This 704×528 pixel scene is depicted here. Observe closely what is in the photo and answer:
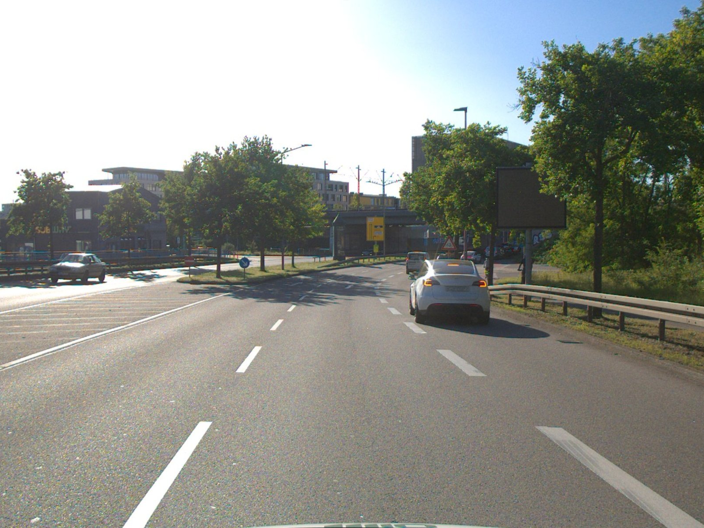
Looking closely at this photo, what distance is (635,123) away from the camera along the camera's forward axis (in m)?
16.0

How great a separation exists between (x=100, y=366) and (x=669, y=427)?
7.35 metres

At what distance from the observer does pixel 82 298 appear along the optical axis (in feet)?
82.8

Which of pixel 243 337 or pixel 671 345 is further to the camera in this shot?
pixel 243 337

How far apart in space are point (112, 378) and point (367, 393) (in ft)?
10.9

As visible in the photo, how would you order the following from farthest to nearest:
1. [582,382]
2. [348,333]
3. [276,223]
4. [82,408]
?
[276,223], [348,333], [582,382], [82,408]

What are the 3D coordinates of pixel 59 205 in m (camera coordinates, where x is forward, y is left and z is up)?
(41.81, 17.32, 3.30)

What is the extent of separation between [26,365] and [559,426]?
738 centimetres

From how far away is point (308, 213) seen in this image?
5425 cm

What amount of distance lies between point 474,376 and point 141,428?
5.01m

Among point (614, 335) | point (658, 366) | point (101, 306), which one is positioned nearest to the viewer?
point (658, 366)

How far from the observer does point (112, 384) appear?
8.74 m

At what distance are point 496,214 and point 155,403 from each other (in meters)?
24.0

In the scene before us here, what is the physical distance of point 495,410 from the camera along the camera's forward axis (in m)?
7.71

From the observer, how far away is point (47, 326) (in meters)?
15.5

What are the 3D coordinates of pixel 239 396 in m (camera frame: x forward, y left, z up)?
(8.12, 1.29, -1.45)

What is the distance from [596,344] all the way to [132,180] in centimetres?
4574

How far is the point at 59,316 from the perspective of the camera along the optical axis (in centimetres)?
1813

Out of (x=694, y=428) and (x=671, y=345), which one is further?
(x=671, y=345)

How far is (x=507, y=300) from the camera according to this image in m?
27.5

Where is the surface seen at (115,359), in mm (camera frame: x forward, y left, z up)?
(10803, 3619, -1394)

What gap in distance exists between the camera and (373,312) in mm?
22956

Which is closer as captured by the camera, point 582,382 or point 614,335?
point 582,382
